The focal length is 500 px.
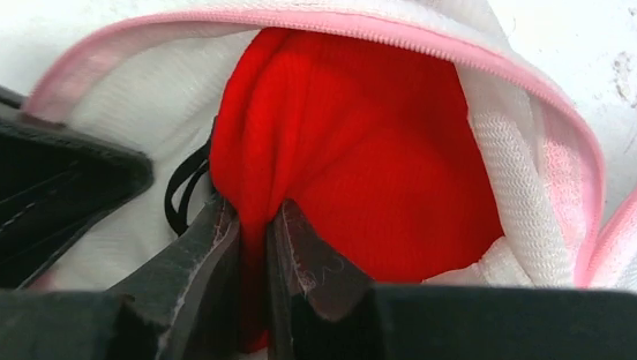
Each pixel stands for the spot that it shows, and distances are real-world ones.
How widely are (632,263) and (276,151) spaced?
0.576 ft

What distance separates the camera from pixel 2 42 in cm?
20.9

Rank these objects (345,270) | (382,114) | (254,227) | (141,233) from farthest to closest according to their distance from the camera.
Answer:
(141,233) → (382,114) → (254,227) → (345,270)

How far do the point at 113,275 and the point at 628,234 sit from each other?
21.4 cm

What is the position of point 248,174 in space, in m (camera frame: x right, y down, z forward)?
(-0.017, -0.001, 0.119)

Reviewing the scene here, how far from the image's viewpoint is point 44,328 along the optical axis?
31 millimetres

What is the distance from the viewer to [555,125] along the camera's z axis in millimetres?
132

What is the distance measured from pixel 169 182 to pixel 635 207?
0.623ft

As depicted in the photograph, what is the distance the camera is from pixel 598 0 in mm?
228

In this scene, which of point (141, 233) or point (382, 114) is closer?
point (382, 114)

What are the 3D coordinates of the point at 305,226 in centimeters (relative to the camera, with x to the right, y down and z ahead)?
(-0.3, 1.1, 11.6)

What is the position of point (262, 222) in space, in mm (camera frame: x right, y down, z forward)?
(-14, 10, 122)

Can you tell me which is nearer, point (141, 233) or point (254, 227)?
point (254, 227)

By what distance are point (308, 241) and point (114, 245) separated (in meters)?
0.135

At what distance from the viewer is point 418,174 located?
6.60 inches

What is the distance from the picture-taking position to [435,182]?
0.168m

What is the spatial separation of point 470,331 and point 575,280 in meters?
0.124

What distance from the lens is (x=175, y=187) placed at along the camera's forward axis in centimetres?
18.8

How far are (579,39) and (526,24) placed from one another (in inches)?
0.93

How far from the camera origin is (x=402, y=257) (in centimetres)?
17.3

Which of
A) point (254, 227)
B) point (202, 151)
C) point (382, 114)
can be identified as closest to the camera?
point (254, 227)

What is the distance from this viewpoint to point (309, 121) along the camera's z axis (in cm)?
13.9

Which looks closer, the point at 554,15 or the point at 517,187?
the point at 517,187
